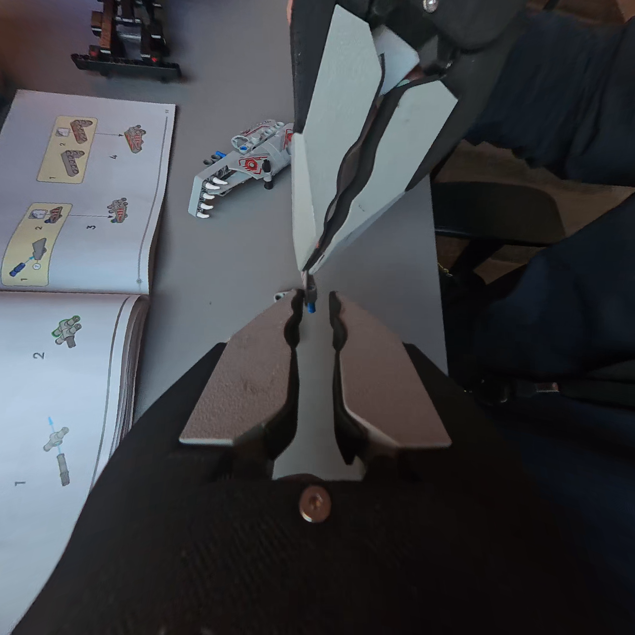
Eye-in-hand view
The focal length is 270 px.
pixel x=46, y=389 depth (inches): 6
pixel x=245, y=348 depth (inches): 4
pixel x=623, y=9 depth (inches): 85
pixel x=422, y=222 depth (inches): 10
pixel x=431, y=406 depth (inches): 3
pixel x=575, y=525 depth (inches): 7
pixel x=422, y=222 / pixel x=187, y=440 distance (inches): 10
